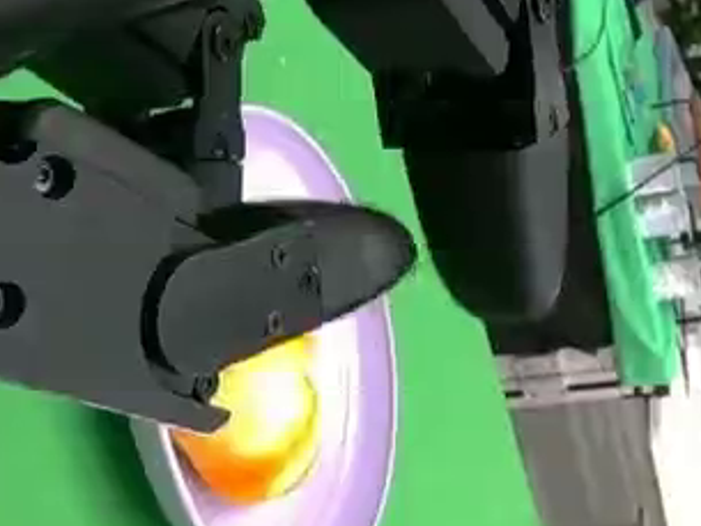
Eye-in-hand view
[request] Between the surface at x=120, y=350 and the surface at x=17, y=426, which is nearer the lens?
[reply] the surface at x=120, y=350
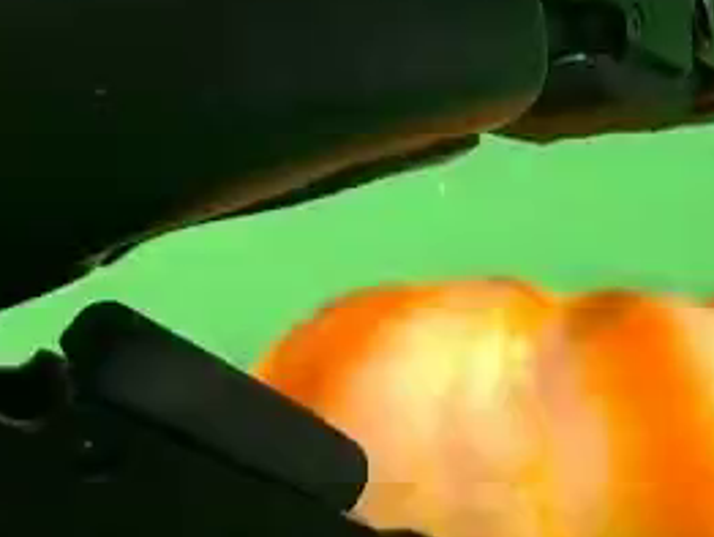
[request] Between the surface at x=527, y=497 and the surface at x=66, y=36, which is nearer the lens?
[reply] the surface at x=66, y=36
